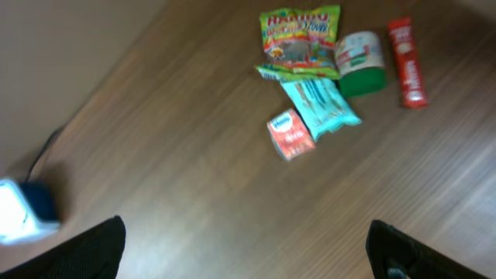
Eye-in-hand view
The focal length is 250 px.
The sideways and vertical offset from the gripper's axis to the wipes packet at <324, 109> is 0.13 m right and 0.06 m down.
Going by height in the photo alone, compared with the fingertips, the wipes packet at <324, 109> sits higher.
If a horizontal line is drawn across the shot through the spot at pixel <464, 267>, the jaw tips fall above it.
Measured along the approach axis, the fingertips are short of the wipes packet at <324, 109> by 0.33 m.
